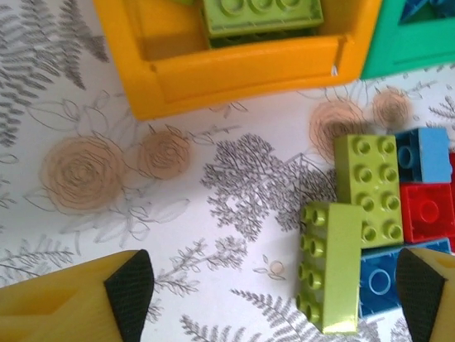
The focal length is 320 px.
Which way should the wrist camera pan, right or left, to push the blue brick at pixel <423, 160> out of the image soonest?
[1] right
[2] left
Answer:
2
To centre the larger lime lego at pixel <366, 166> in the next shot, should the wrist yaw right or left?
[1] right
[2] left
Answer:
1
